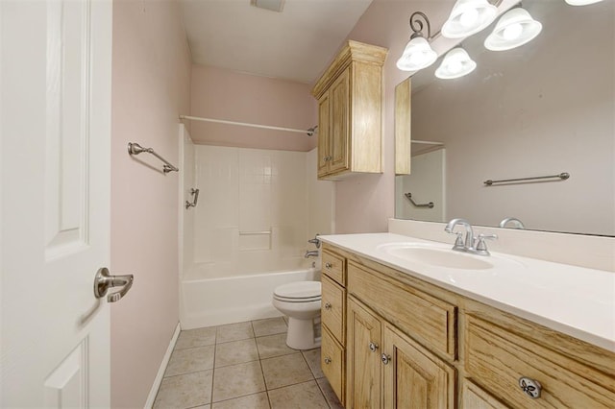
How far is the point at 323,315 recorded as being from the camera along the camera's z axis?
1.32 metres

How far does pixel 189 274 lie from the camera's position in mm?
2250

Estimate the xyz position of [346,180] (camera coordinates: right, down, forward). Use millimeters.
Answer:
(356, -224, 2154)

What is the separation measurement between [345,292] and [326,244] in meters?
0.28

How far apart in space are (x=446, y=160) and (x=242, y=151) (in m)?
2.27

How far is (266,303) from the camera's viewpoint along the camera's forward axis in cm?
221

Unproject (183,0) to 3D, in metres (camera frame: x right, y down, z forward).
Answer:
(-0.94, -1.54, 1.78)

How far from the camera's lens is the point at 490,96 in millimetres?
1029

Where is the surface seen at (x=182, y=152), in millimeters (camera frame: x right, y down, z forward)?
(-1102, -460, 2072)

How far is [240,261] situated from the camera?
283 centimetres

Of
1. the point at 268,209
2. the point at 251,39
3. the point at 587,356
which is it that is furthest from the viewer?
the point at 268,209

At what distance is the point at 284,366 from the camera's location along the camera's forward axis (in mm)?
1541

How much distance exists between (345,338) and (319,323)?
969 mm

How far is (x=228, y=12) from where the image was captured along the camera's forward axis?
6.23ft

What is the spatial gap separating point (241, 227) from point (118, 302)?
6.57 feet

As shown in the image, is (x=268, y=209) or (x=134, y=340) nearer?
(x=134, y=340)

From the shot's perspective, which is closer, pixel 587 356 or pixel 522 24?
pixel 587 356

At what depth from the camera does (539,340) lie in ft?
1.40

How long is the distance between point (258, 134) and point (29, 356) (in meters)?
2.83

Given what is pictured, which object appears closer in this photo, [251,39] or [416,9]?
[416,9]

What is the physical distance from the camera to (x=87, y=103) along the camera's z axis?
481 mm

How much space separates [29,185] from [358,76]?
1683mm

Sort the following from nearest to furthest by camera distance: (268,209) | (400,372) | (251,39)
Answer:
(400,372)
(251,39)
(268,209)
